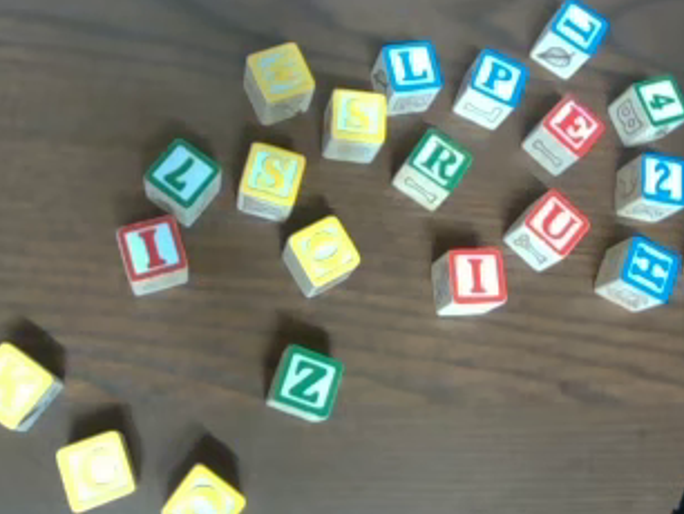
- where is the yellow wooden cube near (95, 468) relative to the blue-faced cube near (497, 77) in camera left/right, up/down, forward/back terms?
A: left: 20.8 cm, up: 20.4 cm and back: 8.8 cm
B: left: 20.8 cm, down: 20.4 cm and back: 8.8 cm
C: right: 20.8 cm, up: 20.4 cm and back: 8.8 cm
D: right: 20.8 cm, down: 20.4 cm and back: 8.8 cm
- B: left: 20.8 cm, down: 20.4 cm and back: 8.8 cm
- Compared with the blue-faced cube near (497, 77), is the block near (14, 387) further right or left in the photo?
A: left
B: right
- A: left
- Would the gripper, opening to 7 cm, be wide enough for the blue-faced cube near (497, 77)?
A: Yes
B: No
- A: Yes
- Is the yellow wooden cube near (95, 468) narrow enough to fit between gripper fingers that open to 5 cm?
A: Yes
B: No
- A: Yes
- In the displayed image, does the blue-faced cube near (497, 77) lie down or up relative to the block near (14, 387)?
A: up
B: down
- A: up
